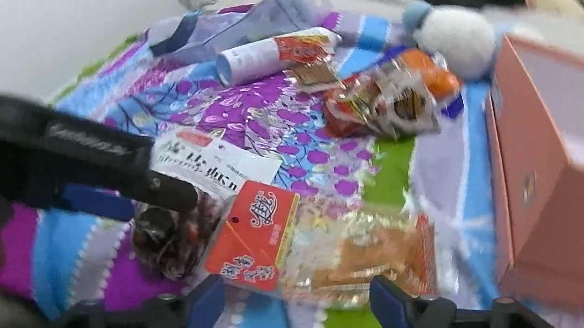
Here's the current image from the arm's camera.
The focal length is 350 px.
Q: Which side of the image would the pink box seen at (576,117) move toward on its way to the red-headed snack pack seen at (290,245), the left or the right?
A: Left.
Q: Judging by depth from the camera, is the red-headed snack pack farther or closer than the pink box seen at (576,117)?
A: Closer.
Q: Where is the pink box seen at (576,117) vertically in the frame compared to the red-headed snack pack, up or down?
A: Up.
